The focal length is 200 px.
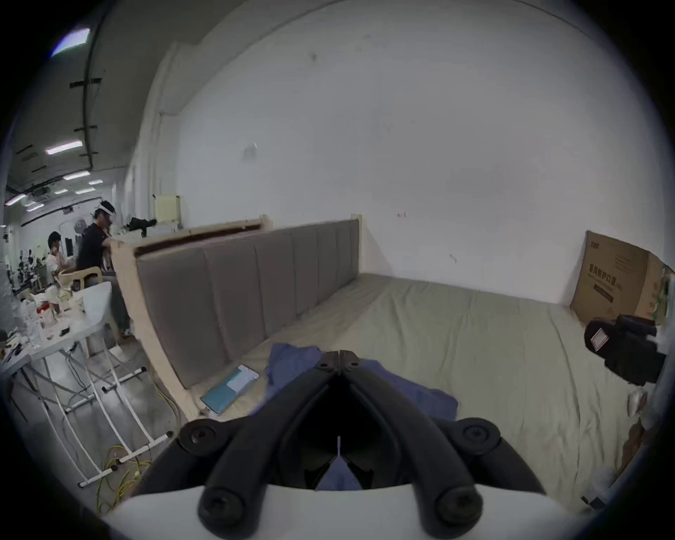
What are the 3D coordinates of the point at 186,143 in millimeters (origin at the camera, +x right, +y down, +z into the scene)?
(-2308, -1949, 2063)

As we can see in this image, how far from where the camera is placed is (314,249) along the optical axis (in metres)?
0.804

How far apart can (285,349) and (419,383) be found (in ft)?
1.284

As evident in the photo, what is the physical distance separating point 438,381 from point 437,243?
2.732 ft

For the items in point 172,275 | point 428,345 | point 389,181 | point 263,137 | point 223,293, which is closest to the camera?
point 172,275

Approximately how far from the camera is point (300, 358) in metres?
0.514

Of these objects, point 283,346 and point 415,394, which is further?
point 283,346

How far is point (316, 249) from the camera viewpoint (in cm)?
82.0

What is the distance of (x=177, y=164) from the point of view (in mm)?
2320

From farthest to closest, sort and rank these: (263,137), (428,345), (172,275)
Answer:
1. (263,137)
2. (428,345)
3. (172,275)

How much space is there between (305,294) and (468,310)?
0.728 meters

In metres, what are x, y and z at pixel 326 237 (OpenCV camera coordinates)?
(-0.049, -0.150, 0.880)

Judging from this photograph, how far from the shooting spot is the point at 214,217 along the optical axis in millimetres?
2022

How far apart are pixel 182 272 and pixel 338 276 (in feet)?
2.457

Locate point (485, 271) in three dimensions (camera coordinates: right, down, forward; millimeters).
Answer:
(850, 6, 953)

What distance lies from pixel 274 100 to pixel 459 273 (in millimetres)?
1958

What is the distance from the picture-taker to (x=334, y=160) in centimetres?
120.3

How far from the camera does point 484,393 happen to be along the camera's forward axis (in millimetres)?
353

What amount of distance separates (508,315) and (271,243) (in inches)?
41.14

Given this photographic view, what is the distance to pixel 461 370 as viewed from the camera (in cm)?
45.1

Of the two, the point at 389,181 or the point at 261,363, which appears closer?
the point at 261,363

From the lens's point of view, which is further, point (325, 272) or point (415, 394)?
point (325, 272)

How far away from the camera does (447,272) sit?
1.071 m
